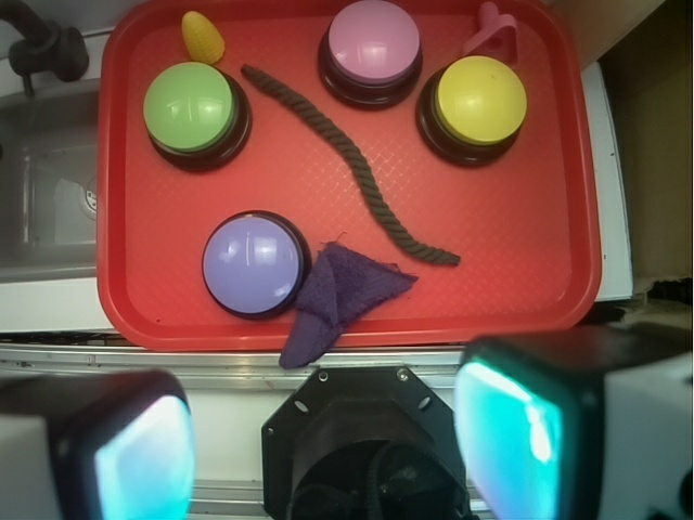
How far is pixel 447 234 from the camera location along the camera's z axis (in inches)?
11.52

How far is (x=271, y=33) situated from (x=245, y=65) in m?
0.040

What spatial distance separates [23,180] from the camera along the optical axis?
0.302m

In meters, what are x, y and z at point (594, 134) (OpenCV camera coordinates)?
(0.237, -0.117, 0.301)

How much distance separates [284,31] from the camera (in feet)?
0.983

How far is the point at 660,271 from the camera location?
0.283 meters

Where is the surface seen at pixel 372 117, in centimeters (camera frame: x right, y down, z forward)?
(3.6, -12.3, 29.6)

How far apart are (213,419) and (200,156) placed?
0.692ft

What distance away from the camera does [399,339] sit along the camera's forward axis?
280 millimetres

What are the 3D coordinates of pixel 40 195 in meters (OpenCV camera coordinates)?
(-0.259, -0.063, 0.301)

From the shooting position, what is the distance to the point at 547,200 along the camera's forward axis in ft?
0.969

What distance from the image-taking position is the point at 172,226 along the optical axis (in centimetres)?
29.3

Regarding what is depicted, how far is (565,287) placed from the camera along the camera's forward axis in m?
0.292

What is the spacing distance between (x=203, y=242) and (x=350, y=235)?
12.1cm

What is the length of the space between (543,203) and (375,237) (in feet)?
0.483

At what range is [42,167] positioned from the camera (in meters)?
0.302

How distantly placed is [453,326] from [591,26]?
274 millimetres
